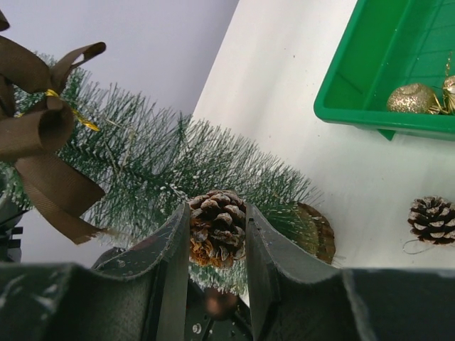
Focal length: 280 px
Mirror this picture across its horizontal midline: is the gold ornament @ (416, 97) now left or right of centre?
Right.

With the gripper at the image centre, which of its sides is more likely to bump the gold ornament, right or left?
Right.

Where would you grab the tree, its right or left side, to pull it out toward the nearest side edge of the image?
Left.

Which of the gold ornament or the tree leaves more empty space between itself and the top of the image?
The tree.

Which sideways direction, right or left, would bring the gripper nearer to the tree as the camera sees it?
Left.

